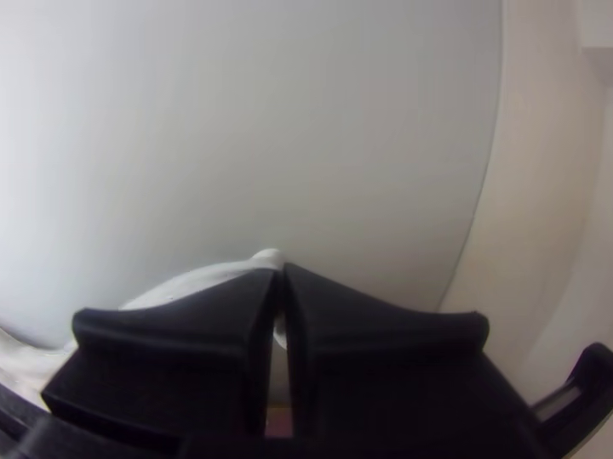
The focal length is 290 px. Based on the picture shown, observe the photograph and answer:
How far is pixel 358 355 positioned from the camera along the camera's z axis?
0.039 m

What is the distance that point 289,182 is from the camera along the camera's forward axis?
0.521m

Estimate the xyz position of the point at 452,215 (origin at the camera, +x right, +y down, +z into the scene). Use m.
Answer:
(0.355, -0.025, 0.649)

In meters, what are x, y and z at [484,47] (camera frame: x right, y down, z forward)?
(0.451, -0.422, 0.510)

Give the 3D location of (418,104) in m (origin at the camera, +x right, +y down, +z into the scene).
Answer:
(0.233, -0.247, 0.525)

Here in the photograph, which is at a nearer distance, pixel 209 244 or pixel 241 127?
pixel 241 127

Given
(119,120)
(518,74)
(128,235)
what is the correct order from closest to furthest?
(119,120) < (128,235) < (518,74)

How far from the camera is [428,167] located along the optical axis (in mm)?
583

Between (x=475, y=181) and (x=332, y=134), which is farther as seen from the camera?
(x=475, y=181)

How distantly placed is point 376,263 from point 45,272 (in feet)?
2.512

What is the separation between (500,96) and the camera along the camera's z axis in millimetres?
568

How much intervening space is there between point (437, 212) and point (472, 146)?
0.184 m

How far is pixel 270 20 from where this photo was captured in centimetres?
40.4

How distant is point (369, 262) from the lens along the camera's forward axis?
0.630m

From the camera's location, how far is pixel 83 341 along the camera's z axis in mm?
35

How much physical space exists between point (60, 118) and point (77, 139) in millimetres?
59

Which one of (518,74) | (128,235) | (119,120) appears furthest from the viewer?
(518,74)

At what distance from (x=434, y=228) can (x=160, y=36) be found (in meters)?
0.695

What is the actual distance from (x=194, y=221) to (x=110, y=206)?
170mm

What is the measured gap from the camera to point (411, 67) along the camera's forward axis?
0.493 metres

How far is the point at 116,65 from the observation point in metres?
0.367

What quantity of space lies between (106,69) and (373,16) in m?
0.506

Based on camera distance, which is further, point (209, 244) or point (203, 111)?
point (209, 244)
